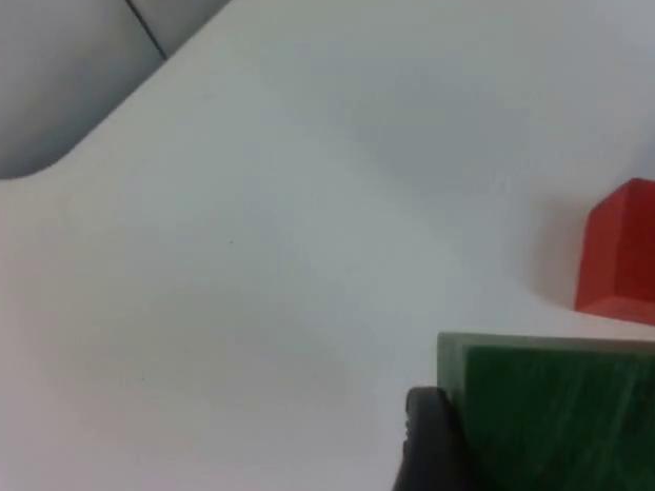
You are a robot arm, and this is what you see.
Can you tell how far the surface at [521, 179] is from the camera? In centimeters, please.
31 cm
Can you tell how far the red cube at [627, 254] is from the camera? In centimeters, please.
25 cm
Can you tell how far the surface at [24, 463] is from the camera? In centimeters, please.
30 cm
